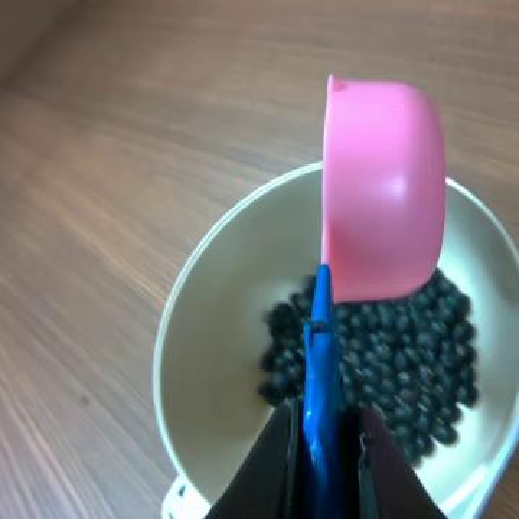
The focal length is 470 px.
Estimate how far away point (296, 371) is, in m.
0.25
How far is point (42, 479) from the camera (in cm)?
34.9
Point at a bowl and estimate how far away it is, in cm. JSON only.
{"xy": [255, 254], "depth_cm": 25.7}
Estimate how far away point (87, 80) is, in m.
0.60
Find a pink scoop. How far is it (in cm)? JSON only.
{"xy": [384, 163], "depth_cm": 12.9}
